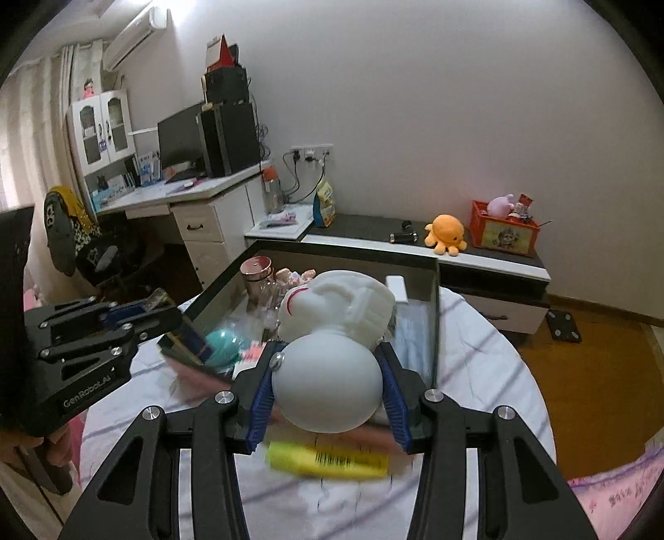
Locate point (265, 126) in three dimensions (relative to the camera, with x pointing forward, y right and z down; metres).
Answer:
(1.210, -0.345, -0.890)

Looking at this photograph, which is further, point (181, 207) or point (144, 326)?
point (181, 207)

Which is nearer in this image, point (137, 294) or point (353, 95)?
point (353, 95)

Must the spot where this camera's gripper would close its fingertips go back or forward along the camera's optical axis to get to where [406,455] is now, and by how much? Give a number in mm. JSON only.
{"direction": "forward", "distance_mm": 49}

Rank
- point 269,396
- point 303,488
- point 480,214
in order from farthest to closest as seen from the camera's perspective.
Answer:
point 480,214 > point 303,488 > point 269,396

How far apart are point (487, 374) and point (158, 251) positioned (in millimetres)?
2606

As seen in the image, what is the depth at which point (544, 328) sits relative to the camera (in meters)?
1.053

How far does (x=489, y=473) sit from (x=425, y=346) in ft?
0.524

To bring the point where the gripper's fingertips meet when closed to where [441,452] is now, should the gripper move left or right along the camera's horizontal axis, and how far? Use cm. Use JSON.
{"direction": "right", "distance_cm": 2.8}

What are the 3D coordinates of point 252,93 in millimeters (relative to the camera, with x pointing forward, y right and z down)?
(1094, -416, -1072)

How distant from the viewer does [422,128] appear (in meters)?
0.982

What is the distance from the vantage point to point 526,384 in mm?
205

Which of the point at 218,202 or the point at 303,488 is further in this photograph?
the point at 218,202

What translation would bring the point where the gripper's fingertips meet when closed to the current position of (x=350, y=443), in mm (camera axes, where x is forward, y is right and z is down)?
(61, 19, 100)

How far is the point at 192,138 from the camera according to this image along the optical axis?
1201 mm

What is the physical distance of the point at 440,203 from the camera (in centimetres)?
117.5

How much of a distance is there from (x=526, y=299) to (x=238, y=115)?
1614 millimetres

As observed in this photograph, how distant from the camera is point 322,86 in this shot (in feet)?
3.249

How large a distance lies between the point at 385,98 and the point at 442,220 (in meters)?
0.642

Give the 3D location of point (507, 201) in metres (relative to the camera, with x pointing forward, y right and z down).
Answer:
(0.895, 0.811, -0.373)

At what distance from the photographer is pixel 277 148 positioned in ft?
4.187

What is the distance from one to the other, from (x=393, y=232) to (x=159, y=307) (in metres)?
1.130

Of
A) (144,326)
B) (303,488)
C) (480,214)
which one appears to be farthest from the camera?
(480,214)

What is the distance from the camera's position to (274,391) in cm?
9.5

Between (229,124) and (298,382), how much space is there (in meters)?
1.288

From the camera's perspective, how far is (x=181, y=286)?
65.56 inches

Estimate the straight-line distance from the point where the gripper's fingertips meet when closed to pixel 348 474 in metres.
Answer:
0.122
